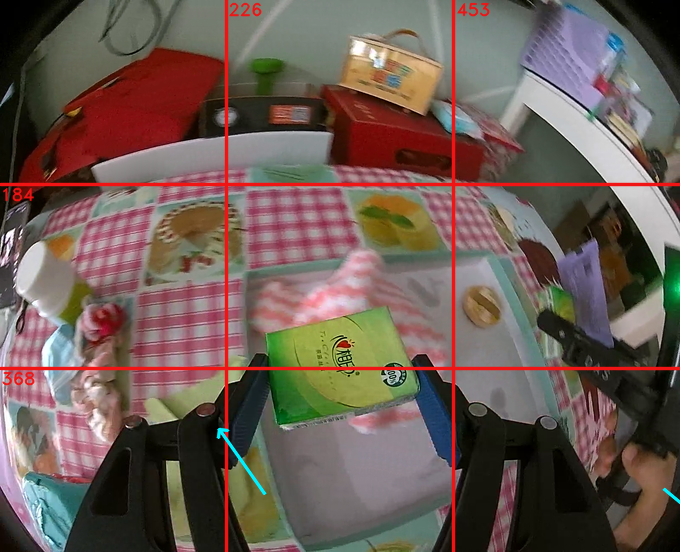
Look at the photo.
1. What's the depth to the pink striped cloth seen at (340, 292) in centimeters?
~18.2 cm.
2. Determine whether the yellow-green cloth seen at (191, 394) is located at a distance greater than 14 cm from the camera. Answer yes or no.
Yes.
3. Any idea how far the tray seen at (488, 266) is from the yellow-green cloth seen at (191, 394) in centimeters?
~35.6 cm.
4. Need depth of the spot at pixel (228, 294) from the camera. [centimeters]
~23.0 cm.
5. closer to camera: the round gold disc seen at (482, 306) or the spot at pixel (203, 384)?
The spot at pixel (203, 384).
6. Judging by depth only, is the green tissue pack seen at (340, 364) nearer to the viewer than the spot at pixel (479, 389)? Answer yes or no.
Yes.
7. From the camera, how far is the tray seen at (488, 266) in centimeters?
~29.6 cm.
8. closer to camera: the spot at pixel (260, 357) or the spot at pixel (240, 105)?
The spot at pixel (260, 357).
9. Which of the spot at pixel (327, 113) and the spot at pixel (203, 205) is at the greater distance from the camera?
The spot at pixel (327, 113).
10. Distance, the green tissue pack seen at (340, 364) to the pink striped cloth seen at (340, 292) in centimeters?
~8.2 cm.
